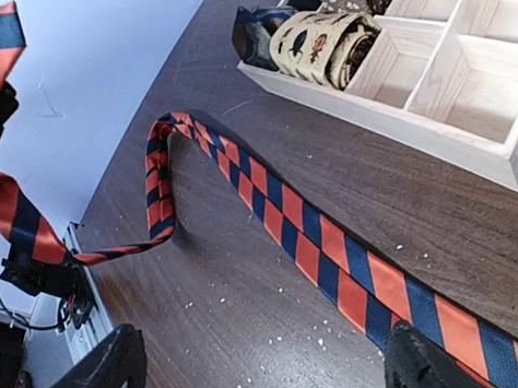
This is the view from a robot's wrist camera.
up or down in the image to move the gripper toward the wooden tray at x=461, y=77?
=> up
Say right or left: where are the gripper jaws relative to the wooden tray at x=461, y=77 in the photo?
=> left
gripper goes 10 inches forward, fingertips past the wooden tray at x=461, y=77? Reply YES or NO.
=> YES
